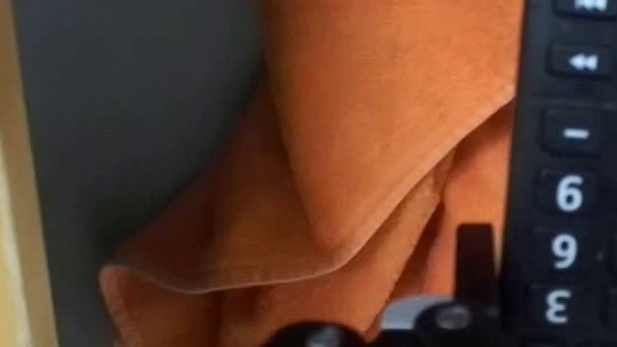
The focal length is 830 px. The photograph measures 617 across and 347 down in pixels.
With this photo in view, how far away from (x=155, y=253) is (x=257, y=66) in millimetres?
98

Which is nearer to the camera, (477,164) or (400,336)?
(400,336)

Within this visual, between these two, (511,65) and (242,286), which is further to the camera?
(242,286)

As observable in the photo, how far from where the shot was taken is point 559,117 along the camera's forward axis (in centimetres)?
14.0

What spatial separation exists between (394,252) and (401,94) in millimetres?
73

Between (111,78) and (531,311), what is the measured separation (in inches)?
11.24

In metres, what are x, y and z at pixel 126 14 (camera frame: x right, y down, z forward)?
(-0.077, -0.070, 0.386)

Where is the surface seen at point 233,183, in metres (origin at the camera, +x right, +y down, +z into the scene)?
(-0.031, 0.004, 0.374)

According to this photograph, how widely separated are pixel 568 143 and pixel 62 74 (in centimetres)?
29.6

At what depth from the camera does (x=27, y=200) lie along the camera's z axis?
0.171 m

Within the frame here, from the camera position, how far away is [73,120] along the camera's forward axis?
0.399m

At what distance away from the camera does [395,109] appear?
0.323 m

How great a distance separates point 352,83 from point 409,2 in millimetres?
39

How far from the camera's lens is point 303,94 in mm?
338

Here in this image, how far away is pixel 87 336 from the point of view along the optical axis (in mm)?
437

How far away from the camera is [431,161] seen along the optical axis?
0.325 metres

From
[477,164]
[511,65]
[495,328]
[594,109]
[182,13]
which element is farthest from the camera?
[182,13]

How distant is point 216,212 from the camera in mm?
381

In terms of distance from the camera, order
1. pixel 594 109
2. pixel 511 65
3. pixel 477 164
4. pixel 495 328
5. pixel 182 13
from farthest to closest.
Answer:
pixel 182 13 → pixel 477 164 → pixel 511 65 → pixel 594 109 → pixel 495 328

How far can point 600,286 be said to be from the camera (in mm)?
146

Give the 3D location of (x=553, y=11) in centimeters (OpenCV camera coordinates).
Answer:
(4.2, -2.8, 13.8)

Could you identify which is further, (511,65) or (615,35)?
(511,65)

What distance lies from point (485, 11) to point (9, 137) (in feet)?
0.639
